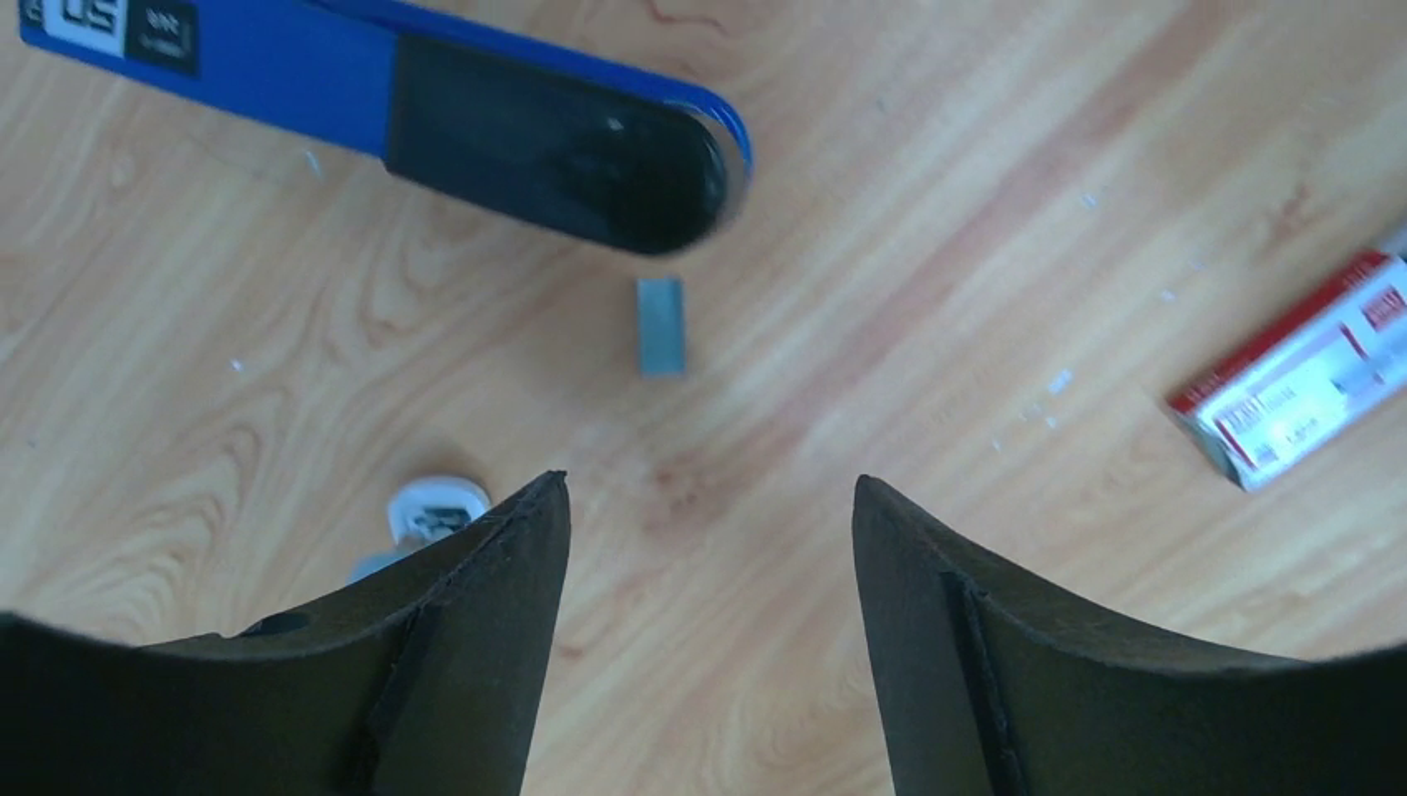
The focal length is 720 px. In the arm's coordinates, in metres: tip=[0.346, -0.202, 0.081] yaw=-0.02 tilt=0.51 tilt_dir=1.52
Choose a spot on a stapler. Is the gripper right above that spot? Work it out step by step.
Stapler: pixel (593, 148)
Going straight down, the gripper lands at: (706, 378)
Offset right in the image ≈ -0.022 m
Offset up in the image ≈ 0.067 m
Image right, in the arm's axes = (cos(yaw), sin(yaw)) = (cos(-0.02), sin(-0.02)) = (1.000, -0.020)
Image up, in the arm's axes = (-sin(yaw), cos(yaw)) = (0.020, 1.000)
Move = offset right · image right + offset up · image up = -0.022 · (1.000, -0.020) + 0.067 · (0.020, 1.000) = (-0.021, 0.067) m
New position = tip + move = (0.346, -0.202) + (-0.021, 0.067) = (0.325, -0.135) m
Distance to move = √((-0.021)² + 0.067²) = 0.070 m
Lined up (within 0.02 m)? 0.070 ≥ 0.02, so no
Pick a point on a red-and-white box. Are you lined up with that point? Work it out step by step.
Red-and-white box: pixel (1316, 368)
Going straight down, the gripper lands at: (706, 378)
Offset right in the image ≈ 0.179 m
Offset up in the image ≈ 0.008 m
Image right, in the arm's axes = (cos(yaw), sin(yaw)) = (cos(-0.02), sin(-0.02)) = (1.000, -0.020)
Image up, in the arm's axes = (-sin(yaw), cos(yaw)) = (0.020, 1.000)
Move = offset right · image right + offset up · image up = 0.179 · (1.000, -0.020) + 0.008 · (0.020, 1.000) = (0.179, 0.004) m
New position = tip + move = (0.346, -0.202) + (0.179, 0.004) = (0.525, -0.198) m
Distance to move = √(0.179² + 0.004²) = 0.179 m
Lined up (within 0.02 m)? 0.179 ≥ 0.02, so no
